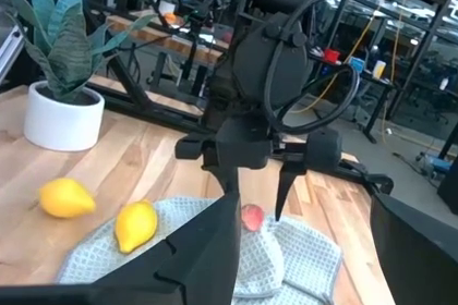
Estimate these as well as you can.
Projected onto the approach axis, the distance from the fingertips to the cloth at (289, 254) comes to 12.1 inches.
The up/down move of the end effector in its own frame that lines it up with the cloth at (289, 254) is 9.8 inches down.
